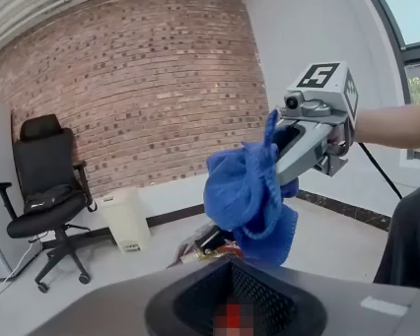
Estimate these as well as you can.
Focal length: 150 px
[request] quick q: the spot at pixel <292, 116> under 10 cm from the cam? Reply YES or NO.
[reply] NO
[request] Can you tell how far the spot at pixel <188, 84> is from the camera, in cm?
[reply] 125.6 cm
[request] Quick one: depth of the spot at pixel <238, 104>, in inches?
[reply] 54.1 in
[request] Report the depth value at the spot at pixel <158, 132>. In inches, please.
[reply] 48.9 in
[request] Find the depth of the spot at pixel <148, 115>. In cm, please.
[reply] 121.0 cm
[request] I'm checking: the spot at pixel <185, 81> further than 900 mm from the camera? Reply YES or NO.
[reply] YES
